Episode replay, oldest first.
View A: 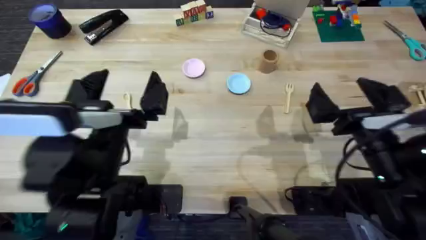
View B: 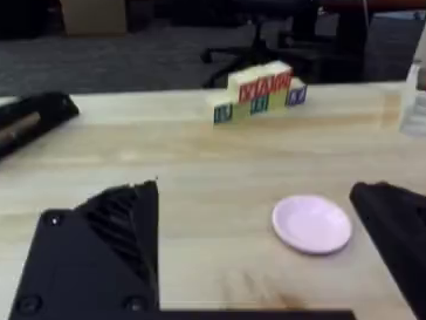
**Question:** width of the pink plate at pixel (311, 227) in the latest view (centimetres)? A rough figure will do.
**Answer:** 8 centimetres

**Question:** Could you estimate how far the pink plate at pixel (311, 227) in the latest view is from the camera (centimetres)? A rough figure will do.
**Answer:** 45 centimetres

